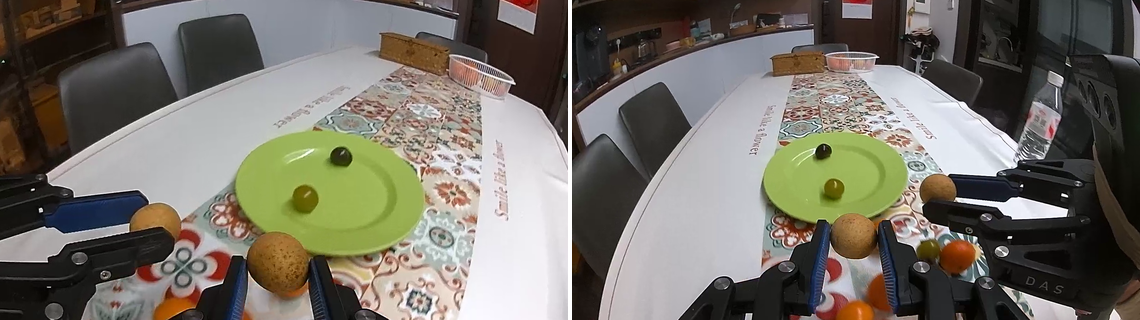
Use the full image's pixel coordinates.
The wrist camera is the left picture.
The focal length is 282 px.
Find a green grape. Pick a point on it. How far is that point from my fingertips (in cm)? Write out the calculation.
Where the fingertips would meet: pixel (280, 264), depth ≈ 12.9 cm
Green grape: pixel (304, 198), depth ≈ 28.7 cm
Ahead = object depth - fingertip depth = 28.7 - 12.9 = 15.8 cm
Right of the fingertips ≈ 2.6 cm
Down from the fingertips ≈ -2.5 cm
Total distance = √(ahead² + right² + down²) = √(15.8² + 2.6² + (-2.5)²) = 16.2 cm
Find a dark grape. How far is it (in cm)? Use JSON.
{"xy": [340, 156], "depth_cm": 35.4}
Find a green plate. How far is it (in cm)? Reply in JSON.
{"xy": [388, 211], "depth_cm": 29.2}
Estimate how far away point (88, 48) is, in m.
1.149
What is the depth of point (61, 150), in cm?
84.8
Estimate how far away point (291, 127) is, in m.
0.463
